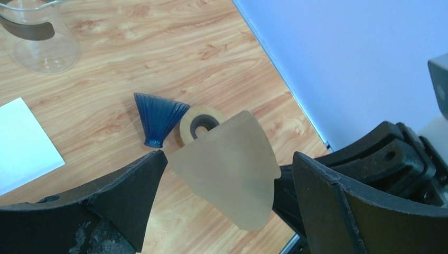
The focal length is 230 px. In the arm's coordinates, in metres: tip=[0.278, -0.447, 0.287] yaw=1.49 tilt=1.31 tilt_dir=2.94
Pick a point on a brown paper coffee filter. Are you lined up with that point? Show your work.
Brown paper coffee filter: pixel (226, 165)
Spot straight below the gripper: (199, 171)
Gap right in the picture ≈ 0.015 m
Gap up in the picture ≈ 0.002 m
Picture right, in the arm's axes = (cos(yaw), sin(yaw)) = (cos(1.49), sin(1.49)) = (0.081, 0.997)
Picture up, in the arm's axes = (-sin(yaw), cos(yaw)) = (-0.997, 0.081)
Move = gap right × picture right + gap up × picture up = 0.015 × (0.081, 0.997) + 0.002 × (-0.997, 0.081) = (-0.001, 0.015) m
Target = tip + move = (0.278, -0.447) + (-0.001, 0.015) = (0.277, -0.432) m
Distance to move = √((-0.001)² + 0.015²) = 0.015 m
Lined up (within 0.02 m)? 0.015 < 0.02, so yes
